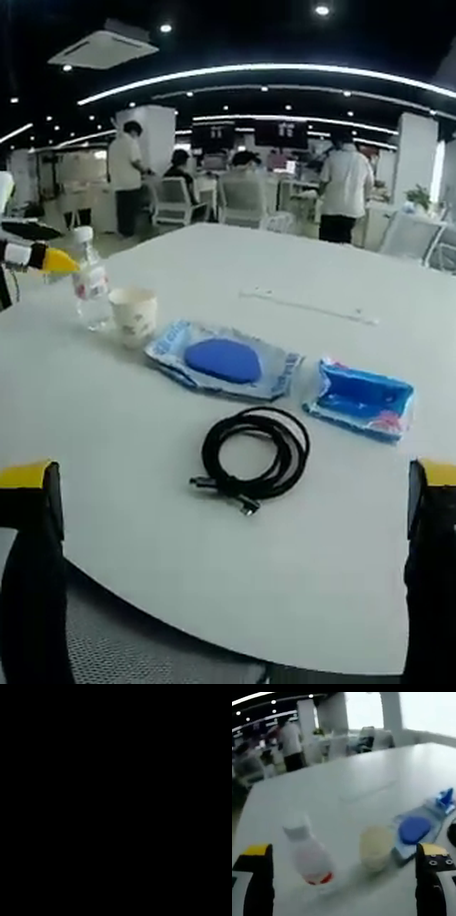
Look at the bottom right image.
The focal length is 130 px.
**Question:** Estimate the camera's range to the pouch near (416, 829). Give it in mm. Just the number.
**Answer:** 302

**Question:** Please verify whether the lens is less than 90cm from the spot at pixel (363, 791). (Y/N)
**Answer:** Y

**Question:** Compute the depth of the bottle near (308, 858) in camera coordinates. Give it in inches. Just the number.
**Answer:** 5.7

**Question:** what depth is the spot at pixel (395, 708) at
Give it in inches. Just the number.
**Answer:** 86.4

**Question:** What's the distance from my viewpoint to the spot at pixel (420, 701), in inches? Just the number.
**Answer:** 64.2

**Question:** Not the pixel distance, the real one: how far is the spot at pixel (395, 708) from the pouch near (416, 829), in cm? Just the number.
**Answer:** 302.0

